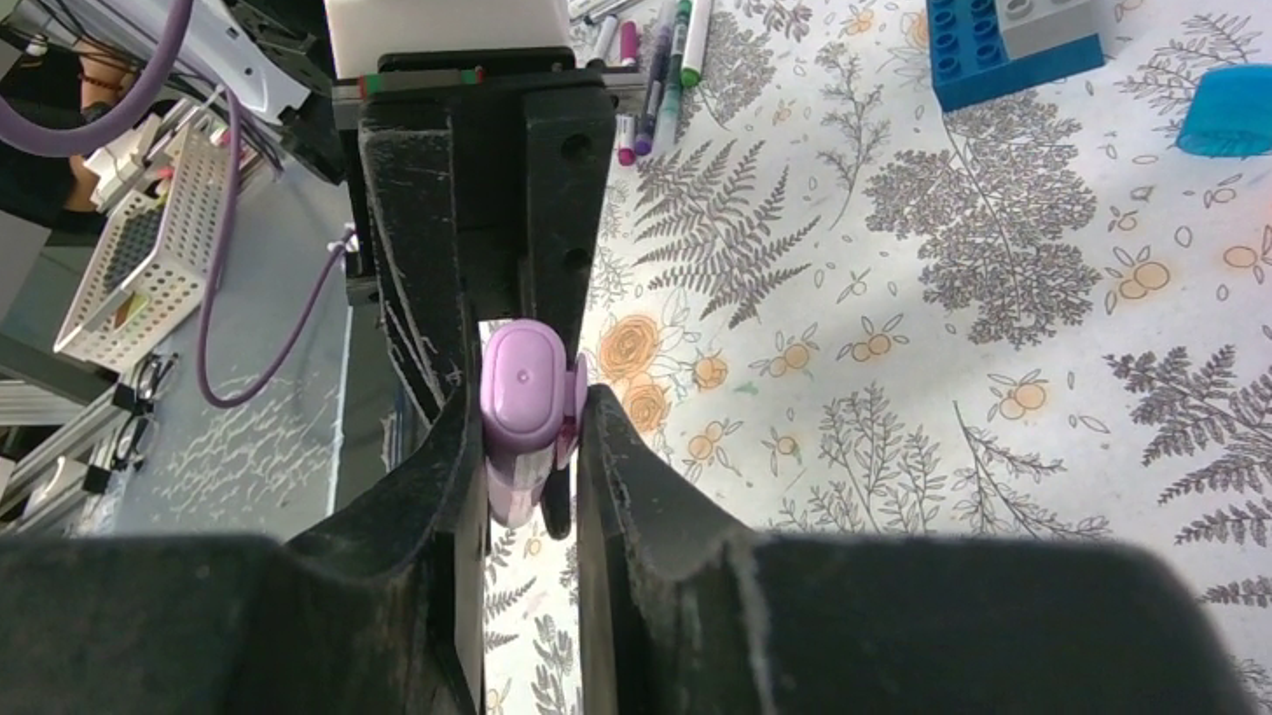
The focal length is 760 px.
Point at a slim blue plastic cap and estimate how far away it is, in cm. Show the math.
Position in the image: (1227, 121)
Endpoints: (1223, 69), (1223, 156)
Size in pixels = 156 - 69 = 87 px
Physical size ~ 3.2 cm
Depth = focal length * physical size / size in pixels = 760 * 3.2 / 87 = 28.0 cm
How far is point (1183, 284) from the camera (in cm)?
26.2
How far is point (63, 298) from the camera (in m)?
2.357
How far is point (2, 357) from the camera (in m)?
2.168
